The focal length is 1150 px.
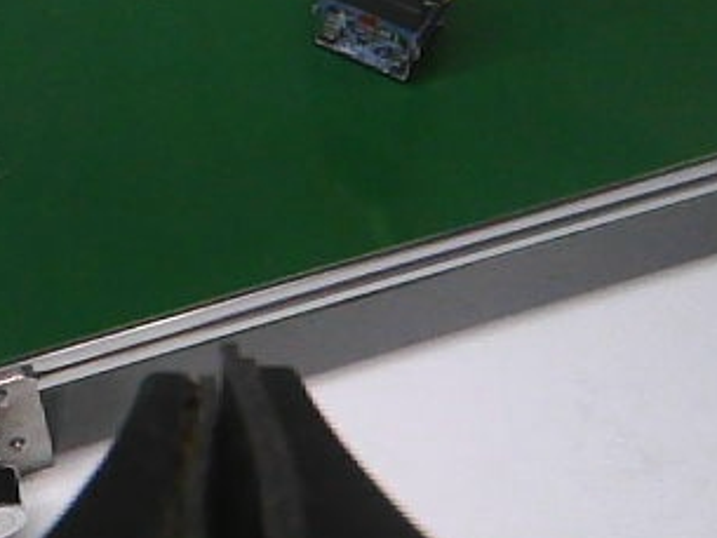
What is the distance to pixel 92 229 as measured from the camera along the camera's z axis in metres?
0.325

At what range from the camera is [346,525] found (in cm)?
8.8

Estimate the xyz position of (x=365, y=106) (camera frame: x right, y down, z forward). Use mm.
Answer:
(2, -50, 355)

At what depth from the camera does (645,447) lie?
15.16 inches

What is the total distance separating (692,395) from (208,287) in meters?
0.170

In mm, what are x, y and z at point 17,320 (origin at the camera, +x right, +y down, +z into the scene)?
(-93, 15, 309)

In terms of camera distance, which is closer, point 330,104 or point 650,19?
point 330,104

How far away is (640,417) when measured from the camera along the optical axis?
390 millimetres

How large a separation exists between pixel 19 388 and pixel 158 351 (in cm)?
4.0

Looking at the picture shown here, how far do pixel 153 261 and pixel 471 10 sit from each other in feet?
0.448

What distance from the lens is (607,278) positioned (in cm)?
40.7

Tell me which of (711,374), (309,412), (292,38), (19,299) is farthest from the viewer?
(711,374)

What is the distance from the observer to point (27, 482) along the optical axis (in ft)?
1.168

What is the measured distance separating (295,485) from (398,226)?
24.4cm

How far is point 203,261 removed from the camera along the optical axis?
1.062 ft

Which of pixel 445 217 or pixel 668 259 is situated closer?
pixel 445 217

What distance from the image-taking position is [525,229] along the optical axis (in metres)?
0.348

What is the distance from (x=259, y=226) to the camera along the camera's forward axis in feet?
1.085

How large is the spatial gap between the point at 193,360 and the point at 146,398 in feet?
0.748

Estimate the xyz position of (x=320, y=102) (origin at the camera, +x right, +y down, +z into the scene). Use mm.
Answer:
(-11, -51, 354)

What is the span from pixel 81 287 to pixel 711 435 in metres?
0.206

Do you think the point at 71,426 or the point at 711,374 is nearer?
the point at 71,426

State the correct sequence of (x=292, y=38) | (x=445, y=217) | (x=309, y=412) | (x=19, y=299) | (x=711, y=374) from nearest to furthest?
(x=309, y=412) < (x=19, y=299) < (x=445, y=217) < (x=292, y=38) < (x=711, y=374)
